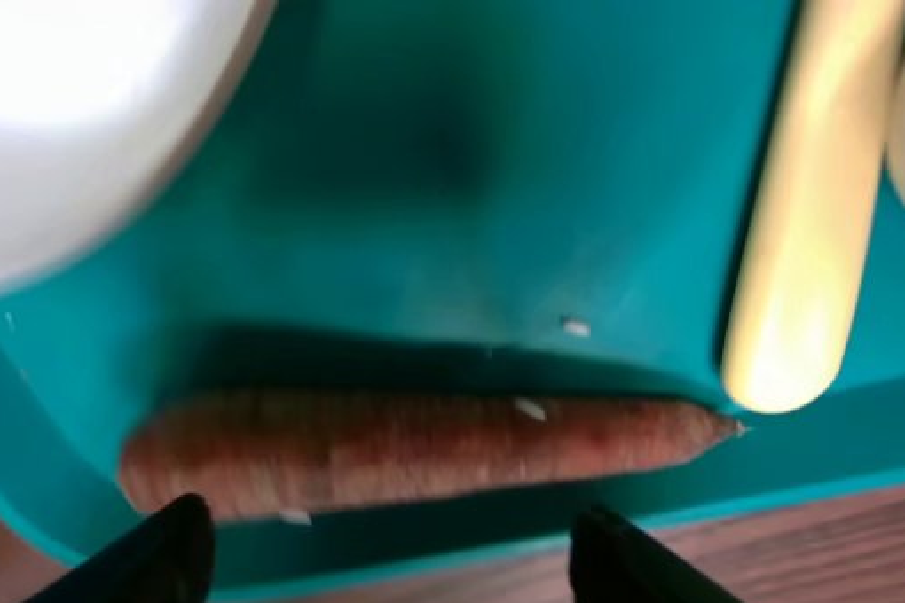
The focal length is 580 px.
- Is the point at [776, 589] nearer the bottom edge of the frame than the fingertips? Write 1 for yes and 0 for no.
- 1
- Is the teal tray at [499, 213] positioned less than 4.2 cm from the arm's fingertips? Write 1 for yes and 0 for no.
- 0
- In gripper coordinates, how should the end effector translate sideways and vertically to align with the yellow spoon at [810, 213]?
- 7.3 cm right / 4.5 cm up
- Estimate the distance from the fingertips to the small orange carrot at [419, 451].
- Around 2.9 cm
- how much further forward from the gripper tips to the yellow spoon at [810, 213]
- Around 2.7 cm
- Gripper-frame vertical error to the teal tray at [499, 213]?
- 4.2 cm up
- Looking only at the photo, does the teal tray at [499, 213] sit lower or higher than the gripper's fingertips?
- Higher
